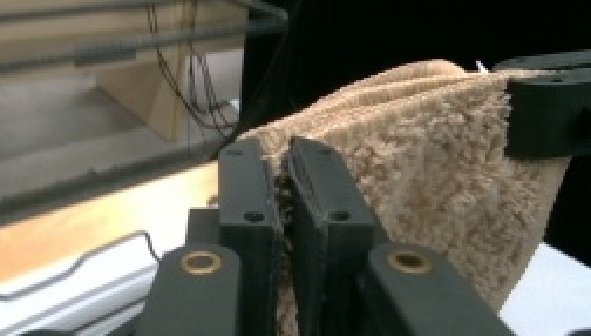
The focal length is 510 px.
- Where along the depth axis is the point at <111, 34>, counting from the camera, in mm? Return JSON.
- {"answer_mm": 1489}
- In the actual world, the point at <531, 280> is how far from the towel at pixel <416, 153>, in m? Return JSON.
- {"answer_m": 0.487}
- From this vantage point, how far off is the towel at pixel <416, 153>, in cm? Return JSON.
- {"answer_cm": 13.4}
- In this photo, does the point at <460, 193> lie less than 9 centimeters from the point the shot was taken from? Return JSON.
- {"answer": false}
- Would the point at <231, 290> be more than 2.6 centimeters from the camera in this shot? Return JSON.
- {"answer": true}
